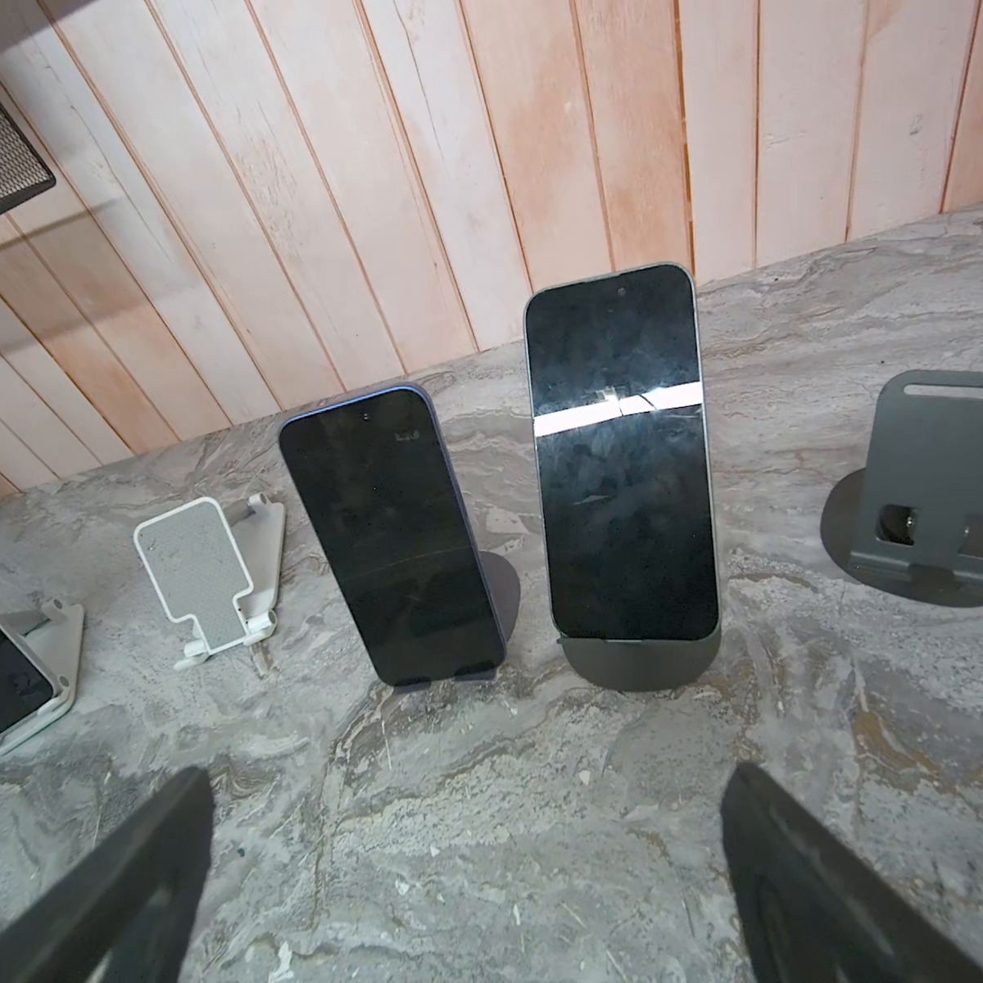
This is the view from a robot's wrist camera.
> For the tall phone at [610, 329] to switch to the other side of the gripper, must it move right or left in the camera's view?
left
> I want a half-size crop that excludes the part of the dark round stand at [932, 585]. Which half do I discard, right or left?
right
